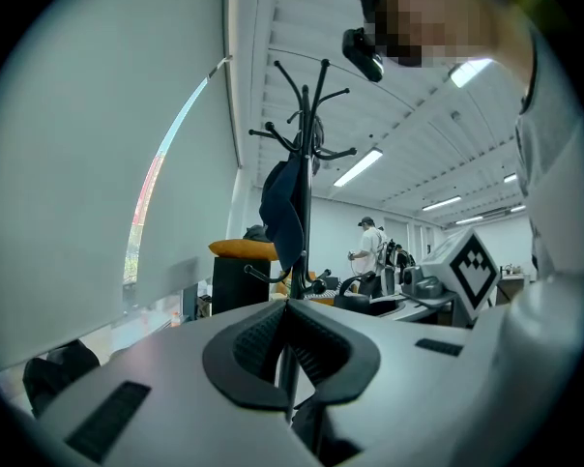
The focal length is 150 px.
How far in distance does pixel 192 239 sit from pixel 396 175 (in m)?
3.727

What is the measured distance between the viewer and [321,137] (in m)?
0.420

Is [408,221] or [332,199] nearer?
[332,199]

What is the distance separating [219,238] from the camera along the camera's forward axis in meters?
1.707

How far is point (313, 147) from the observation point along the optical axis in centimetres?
36.6

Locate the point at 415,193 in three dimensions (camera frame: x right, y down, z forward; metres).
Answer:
(3.249, -1.029, 3.133)

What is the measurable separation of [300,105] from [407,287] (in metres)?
0.556

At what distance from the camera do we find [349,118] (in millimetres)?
1593

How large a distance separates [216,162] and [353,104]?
1.764m

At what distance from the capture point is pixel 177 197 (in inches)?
27.58

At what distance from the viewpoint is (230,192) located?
208.1cm

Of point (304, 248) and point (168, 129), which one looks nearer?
point (304, 248)

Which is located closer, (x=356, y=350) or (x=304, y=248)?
(x=356, y=350)

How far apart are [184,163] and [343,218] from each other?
12.334 ft

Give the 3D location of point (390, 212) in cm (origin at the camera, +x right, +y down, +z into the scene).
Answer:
(324.1, -69.4, 430.0)

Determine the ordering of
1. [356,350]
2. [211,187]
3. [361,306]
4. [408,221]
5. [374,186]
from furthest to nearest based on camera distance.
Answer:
1. [408,221]
2. [374,186]
3. [211,187]
4. [361,306]
5. [356,350]

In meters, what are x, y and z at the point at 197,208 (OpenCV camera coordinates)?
(-0.741, -0.199, 1.010)

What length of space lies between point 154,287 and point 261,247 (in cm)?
66.1

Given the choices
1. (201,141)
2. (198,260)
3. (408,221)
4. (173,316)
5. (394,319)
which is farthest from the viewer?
(408,221)

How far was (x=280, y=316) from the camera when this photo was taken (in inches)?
3.64

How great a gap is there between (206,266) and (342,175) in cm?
247.2

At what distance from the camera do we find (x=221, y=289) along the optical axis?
79.6 cm

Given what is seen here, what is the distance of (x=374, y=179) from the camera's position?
2980 millimetres
